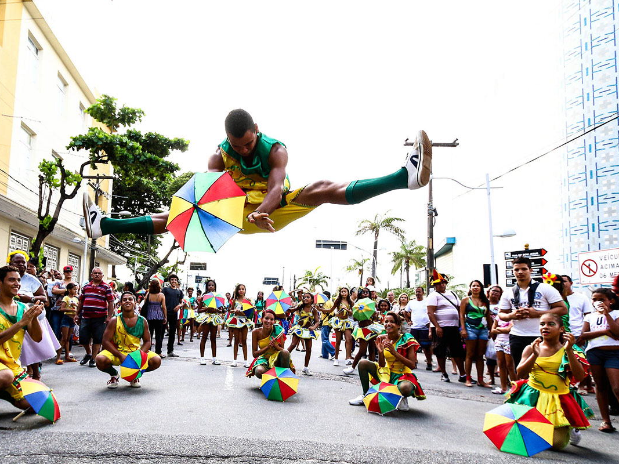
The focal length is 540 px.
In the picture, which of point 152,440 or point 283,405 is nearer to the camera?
point 152,440

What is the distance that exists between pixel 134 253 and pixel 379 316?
2744 centimetres

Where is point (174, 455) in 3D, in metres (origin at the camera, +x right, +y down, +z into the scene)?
(-1.06, 1.76, 4.21)

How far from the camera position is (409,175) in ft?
13.9

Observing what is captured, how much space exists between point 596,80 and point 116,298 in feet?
45.4

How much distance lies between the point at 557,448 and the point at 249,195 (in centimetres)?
373

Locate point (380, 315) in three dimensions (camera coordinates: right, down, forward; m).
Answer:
(1.44, 1.69, 10.88)

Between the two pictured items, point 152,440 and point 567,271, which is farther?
point 567,271

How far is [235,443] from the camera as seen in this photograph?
465 cm

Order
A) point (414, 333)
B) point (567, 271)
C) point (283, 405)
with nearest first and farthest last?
point (283, 405), point (414, 333), point (567, 271)

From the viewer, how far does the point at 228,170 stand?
4695mm

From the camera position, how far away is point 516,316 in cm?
644

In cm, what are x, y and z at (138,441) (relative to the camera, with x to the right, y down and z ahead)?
(-145, 178, 455)

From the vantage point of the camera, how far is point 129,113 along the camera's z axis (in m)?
15.0

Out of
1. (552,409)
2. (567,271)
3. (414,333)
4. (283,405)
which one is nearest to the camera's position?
(552,409)

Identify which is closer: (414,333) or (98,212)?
(98,212)

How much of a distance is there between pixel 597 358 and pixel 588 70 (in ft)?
39.1

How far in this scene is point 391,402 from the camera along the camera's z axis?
6332mm

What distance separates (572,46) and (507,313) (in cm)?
1243

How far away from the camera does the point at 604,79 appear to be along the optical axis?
1492 centimetres

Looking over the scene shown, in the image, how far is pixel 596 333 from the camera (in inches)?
241

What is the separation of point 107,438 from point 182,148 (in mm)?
11303

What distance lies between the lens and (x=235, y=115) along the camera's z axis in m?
4.12
